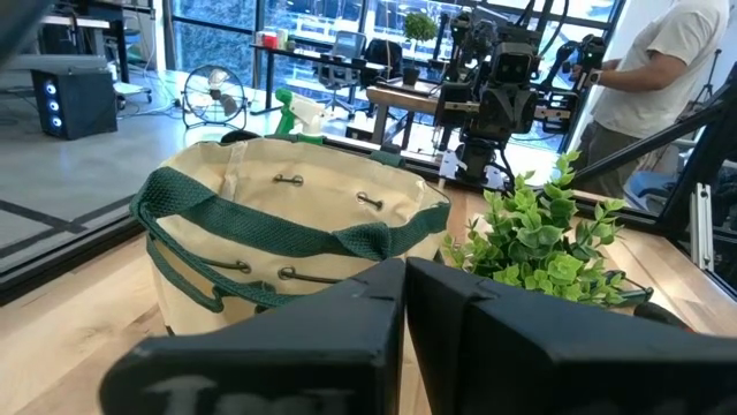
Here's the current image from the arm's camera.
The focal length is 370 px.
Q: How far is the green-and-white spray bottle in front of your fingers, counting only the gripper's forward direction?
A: approx. 36.0 cm
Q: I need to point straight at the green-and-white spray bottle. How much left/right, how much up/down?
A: left: 9.2 cm, up: 1.6 cm
